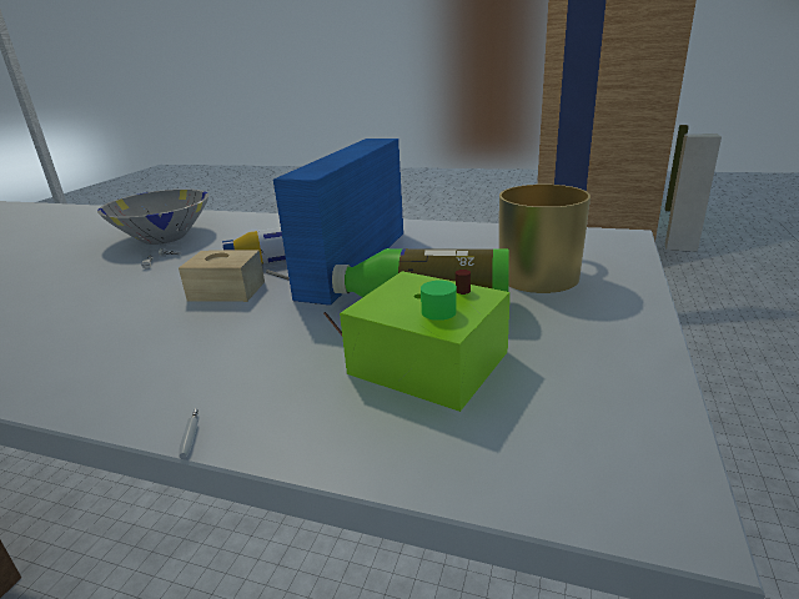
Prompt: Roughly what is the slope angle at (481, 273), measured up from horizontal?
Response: Around 53°

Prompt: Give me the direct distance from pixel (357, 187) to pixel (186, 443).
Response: Around 33.9 centimetres

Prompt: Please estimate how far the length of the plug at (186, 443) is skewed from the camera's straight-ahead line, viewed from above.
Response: Around 8°

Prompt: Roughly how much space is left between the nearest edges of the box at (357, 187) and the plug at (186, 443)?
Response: Around 19.4 centimetres

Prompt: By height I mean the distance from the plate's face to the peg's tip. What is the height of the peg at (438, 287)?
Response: Around 2.1 centimetres

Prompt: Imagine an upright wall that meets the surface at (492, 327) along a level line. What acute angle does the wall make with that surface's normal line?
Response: Around 90°

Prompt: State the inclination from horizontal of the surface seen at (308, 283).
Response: Around 90°

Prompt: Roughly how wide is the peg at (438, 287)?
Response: Around 2.7 centimetres

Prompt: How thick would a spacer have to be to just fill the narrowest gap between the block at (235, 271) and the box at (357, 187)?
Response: Around 5.2 centimetres

